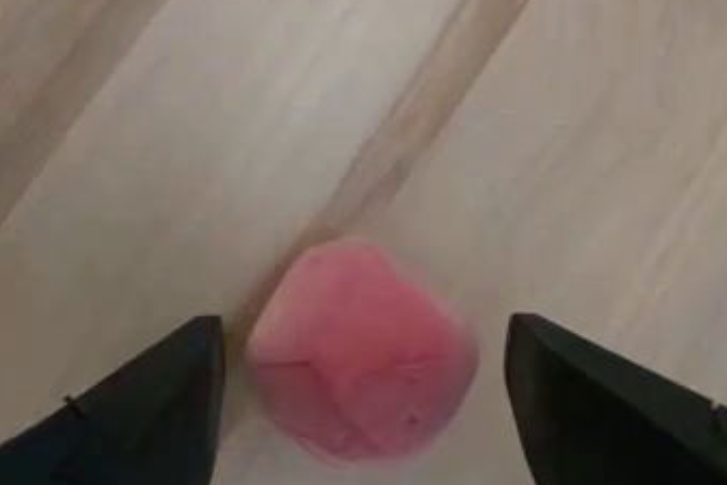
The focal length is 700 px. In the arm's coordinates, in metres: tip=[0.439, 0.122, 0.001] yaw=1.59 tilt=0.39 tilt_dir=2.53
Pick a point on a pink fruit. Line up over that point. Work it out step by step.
Pink fruit: pixel (362, 354)
Where the gripper would land: (361, 342)
Gap right in the image ≈ 0.000 m
Gap up in the image ≈ -0.001 m
Image right, in the arm's axes = (cos(yaw), sin(yaw)) = (cos(1.59), sin(1.59)) = (-0.019, 1.000)
Image up, in the arm's axes = (-sin(yaw), cos(yaw)) = (-1.000, -0.019)
Move = gap right × image right + gap up × image up = 0.000 × (-0.019, 1.000) + (-0.001) × (-1.000, -0.019) = (0.001, 0.000) m
New position = tip + move = (0.439, 0.122) + (0.001, 0.000) = (0.440, 0.122) m
Length of the move = √(0.001² + 0.000²) = 0.001 m
Lined up to begin with (within 0.02 m)? 0.001 < 0.02, so yes
